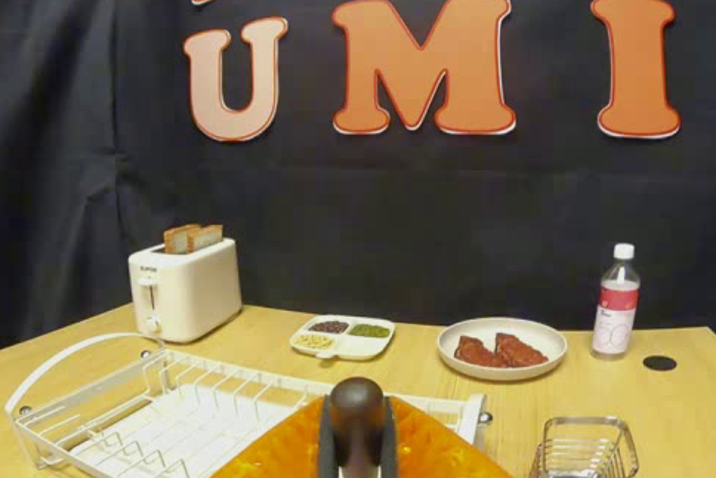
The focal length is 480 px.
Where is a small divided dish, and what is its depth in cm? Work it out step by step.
Position in the image: (342, 335)
Edges: (290, 338), (392, 338)
Span in the image = 392 - 290 = 102 px
True span ≈ 15.7 cm
Distance from the camera = focal length × true span / span in the image = 480 × 15.7 / 102 = 73.9 cm
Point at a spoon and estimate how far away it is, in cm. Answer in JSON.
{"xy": [355, 412], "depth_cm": 11.8}
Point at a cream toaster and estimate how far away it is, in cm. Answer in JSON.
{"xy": [185, 286], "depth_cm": 68.3}
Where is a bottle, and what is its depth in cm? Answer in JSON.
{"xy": [617, 301], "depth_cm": 59.3}
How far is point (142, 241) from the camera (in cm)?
111.5
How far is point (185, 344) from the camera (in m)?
0.69
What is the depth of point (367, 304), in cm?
93.3
